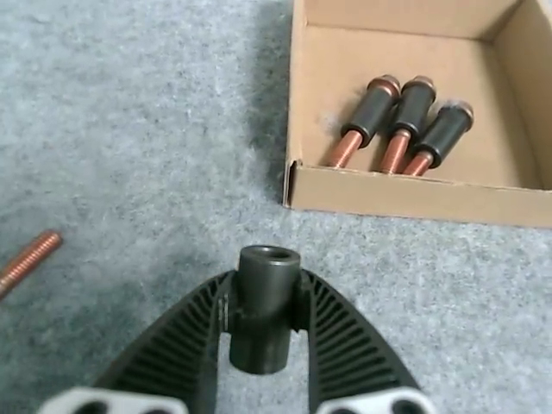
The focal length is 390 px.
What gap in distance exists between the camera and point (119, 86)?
233 millimetres

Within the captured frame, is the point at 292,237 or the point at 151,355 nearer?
the point at 151,355

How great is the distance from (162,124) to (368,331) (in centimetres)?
17.3

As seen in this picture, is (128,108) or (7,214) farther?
(128,108)

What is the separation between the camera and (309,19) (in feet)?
0.88

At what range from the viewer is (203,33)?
264 mm

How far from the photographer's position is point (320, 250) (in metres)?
0.19

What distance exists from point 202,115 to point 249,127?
0.03 m

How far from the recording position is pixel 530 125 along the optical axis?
237mm

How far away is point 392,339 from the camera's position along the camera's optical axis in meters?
0.17

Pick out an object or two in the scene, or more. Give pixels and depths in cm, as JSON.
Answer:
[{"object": "sleeve", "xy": [263, 315], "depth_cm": 11.6}]

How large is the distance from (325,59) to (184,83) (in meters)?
0.09

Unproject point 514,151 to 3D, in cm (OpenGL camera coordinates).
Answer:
(13.5, 3.3, -23.1)

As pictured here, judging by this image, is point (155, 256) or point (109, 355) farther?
point (155, 256)

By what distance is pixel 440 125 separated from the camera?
0.21 meters

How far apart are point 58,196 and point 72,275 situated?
0.04 meters

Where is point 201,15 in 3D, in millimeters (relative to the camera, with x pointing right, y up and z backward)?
(-59, 135, -274)

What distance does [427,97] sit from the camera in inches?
8.92
